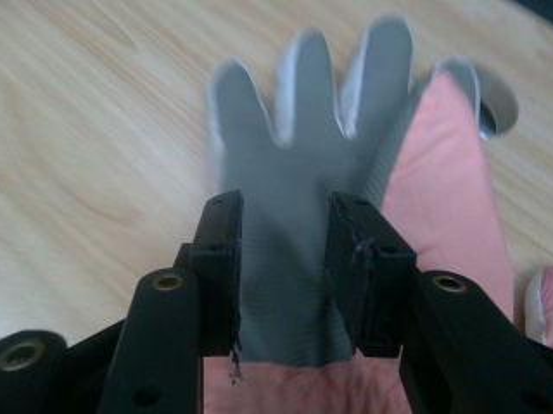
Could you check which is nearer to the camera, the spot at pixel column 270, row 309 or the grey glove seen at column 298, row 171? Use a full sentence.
Of the spot at pixel column 270, row 309 and the grey glove seen at column 298, row 171, nearest the camera position is the spot at pixel column 270, row 309.
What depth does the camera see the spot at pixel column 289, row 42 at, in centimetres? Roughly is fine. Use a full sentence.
The camera is separated from the spot at pixel column 289, row 42 by 20 cm.
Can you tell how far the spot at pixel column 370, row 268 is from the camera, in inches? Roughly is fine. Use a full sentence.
The spot at pixel column 370, row 268 has a depth from the camera of 3 in.
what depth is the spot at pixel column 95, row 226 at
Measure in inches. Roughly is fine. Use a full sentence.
The camera is separated from the spot at pixel column 95, row 226 by 6 in.
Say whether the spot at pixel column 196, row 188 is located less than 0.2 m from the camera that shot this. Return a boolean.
true
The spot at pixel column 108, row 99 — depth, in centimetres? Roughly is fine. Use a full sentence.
The estimated depth of the spot at pixel column 108, row 99 from the camera is 17 cm.
